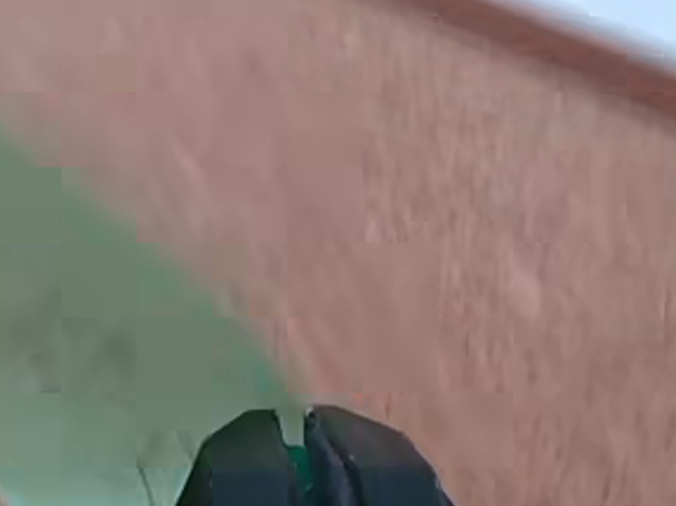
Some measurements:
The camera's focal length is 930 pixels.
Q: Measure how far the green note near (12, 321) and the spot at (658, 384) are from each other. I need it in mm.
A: Estimated: 101 millimetres.
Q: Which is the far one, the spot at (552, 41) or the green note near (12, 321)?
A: The more distant is the spot at (552, 41).
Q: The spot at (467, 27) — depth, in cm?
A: It's 22.9 centimetres away.
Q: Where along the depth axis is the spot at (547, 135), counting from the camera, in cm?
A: Close to 20.0 centimetres.
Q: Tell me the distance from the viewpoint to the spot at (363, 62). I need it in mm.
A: 218 millimetres.
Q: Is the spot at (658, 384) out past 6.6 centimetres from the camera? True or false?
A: true
